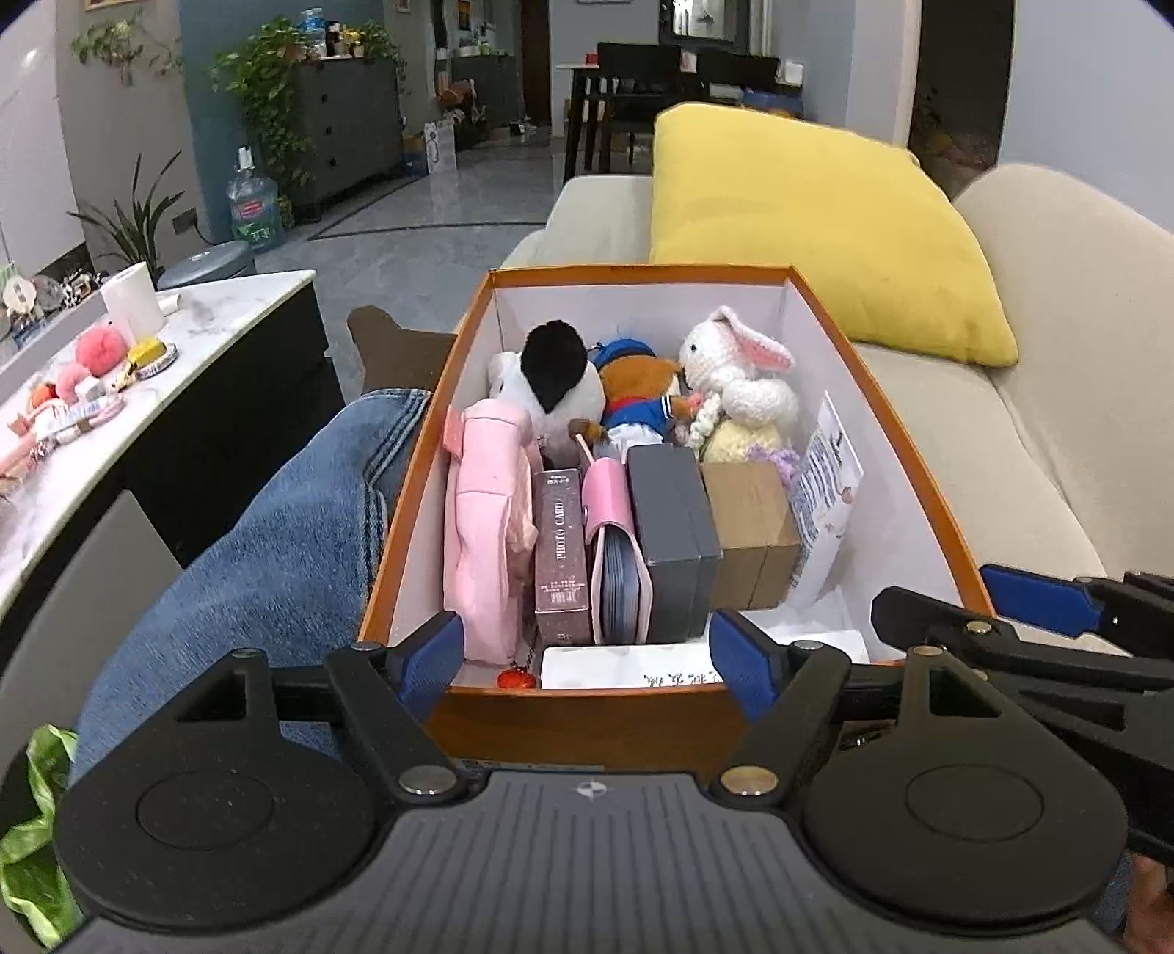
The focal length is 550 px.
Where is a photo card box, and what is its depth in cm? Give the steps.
Position in the image: (560, 551)
Endpoints: (534, 560), (586, 557)
Span in pixels = sqrt((586 - 534)^2 + (560 - 557)^2) = 52 px
Physical span: about 2.3 cm
Depth = focal length * physical span / span in pixels = 550 * 2.3 / 52 = 24.3 cm
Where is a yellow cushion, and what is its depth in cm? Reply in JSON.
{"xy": [821, 227], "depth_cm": 48.5}
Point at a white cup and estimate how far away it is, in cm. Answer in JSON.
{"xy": [132, 301], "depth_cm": 55.9}
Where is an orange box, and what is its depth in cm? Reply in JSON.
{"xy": [573, 716], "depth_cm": 16.3}
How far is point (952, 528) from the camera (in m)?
0.172
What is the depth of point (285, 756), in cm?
5.8
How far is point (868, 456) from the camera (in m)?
0.242
